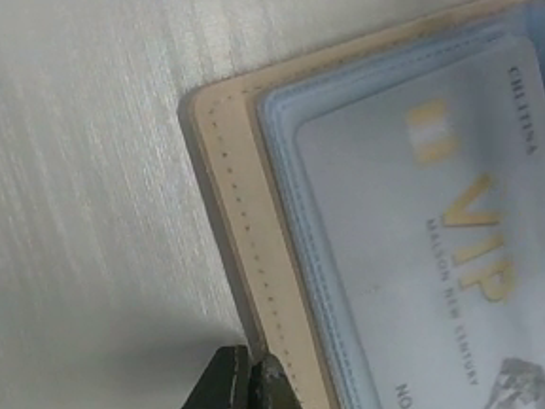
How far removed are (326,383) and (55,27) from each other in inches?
3.43

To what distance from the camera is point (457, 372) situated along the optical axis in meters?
0.16

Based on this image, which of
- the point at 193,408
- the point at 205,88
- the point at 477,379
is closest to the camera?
the point at 193,408

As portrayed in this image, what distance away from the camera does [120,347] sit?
140 mm

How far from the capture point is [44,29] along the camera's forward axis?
130mm

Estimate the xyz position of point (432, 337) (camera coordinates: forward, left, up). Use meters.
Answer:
(0.159, -0.034, -0.029)

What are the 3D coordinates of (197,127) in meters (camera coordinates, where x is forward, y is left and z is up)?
(0.141, 0.014, 0.014)

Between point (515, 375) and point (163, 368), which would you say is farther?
point (515, 375)

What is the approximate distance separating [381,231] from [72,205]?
61 mm

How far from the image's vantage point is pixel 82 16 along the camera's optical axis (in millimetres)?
132

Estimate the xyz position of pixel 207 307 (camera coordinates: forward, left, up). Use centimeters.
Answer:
(14.6, 1.3, -2.1)

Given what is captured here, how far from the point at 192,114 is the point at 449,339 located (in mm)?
73

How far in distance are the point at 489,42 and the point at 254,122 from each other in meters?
0.05

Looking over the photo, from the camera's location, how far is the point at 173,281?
14.3cm

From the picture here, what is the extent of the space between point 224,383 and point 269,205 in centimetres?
4.0

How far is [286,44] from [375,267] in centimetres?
4.8

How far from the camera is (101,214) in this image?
136 mm

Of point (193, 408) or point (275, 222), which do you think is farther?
point (275, 222)

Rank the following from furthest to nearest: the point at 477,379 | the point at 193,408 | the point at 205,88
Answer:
the point at 477,379 → the point at 205,88 → the point at 193,408

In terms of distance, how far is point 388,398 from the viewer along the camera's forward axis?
157mm

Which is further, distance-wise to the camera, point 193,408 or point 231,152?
point 231,152

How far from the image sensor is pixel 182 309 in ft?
0.47

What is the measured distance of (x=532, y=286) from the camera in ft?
0.55
